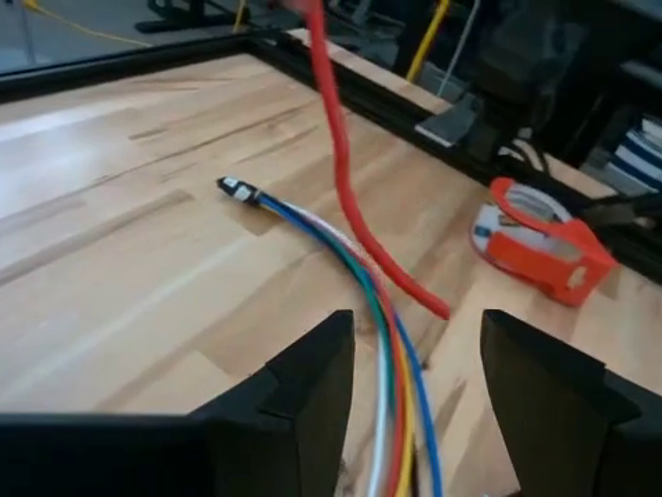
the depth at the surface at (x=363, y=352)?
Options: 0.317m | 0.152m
0.317m
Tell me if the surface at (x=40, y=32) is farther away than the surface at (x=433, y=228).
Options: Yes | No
Yes
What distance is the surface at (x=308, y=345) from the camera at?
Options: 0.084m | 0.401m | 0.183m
0.084m
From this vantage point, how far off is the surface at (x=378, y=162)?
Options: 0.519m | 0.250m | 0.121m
0.519m
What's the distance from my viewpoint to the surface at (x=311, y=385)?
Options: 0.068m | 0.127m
0.068m
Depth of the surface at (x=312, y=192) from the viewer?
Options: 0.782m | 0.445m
0.445m
